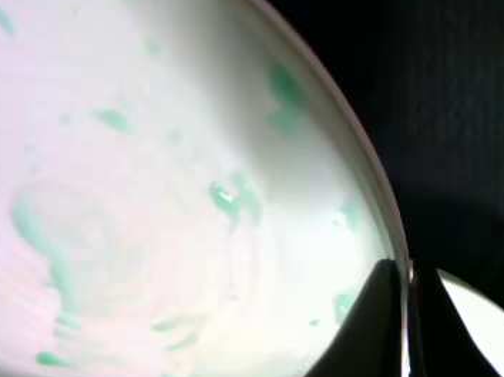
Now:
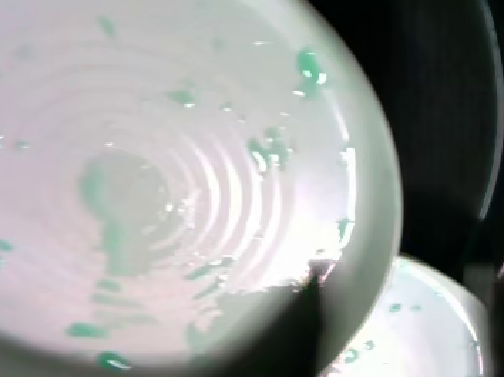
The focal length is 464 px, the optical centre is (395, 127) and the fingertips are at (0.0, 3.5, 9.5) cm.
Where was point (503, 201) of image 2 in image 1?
out of view
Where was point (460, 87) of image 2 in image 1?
[497, 72]
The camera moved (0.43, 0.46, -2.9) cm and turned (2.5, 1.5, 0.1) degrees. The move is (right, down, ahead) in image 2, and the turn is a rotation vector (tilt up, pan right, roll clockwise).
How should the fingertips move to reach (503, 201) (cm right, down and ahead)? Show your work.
Match in image 1: out of view, so can't triangulate
Depth ≈ 21.2 cm
Right of the camera = (x − centre x) × depth / focal length = (503 − 395) × 21.2 / 464 = 4.9 cm
Down from the camera = (y − centre y) × depth / focal length = (201 − 127) × 21.2 / 464 = 3.4 cm
From the fingertips = (right, down, depth) − fingertips = (4.9, 3.4, 21.2) − (0.0, 3.5, 9.5) = (4.9, -0.1, 11.7) cm
Is that point where the fingertips would close? no
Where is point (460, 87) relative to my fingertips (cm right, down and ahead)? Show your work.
Match in image 1: (497, 72)
Lens distortion: small
With the camera's turn undone = (497, 72) rotated by (-2.5, -1.5, -0.1) degrees = (484, 93)
Shift in x = 484 − 460 = 24 px
Pixels from centre = 484 − 395 = 89 px
Depth = (focal length × move right − pixels from centre × move ahead) / shift = (464 × 0.43 − 89 × (-2.9)) / 24 = (199.52 − (-258.1)) / 24 = 457.62 / 24 = 19.1 cm
Right of the camera = (x − centre x) × depth / focal length = (460 − 395) × 19.1 / 464 = 2.7 cm
Down from the camera = (y − centre y) × depth / focal length = (87 − 127) × 19.1 / 464 = -1.6 cm
From the fingertips = (right, down, depth) − fingertips = (2.7, -1.6, 19.1) − (0.0, 3.5, 9.5) = (2.7, -5.1, 9.6) cm
Is that point where the fingertips would close? no
